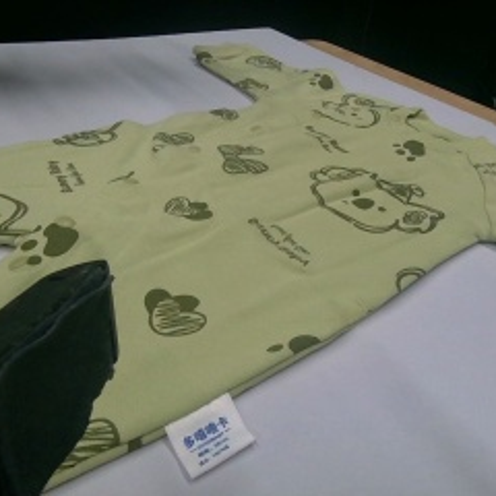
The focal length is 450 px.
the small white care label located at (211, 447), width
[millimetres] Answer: Somewhere near 25 mm.
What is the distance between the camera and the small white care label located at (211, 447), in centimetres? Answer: It's 15.5 cm away.
